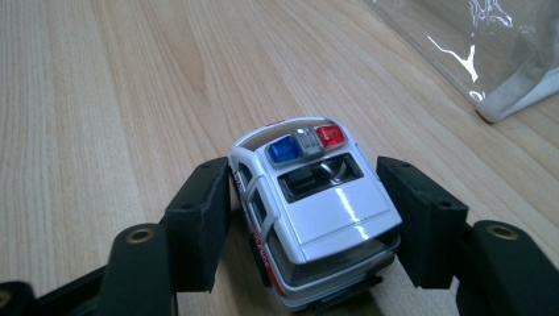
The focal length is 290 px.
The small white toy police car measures 0.038 meters across.
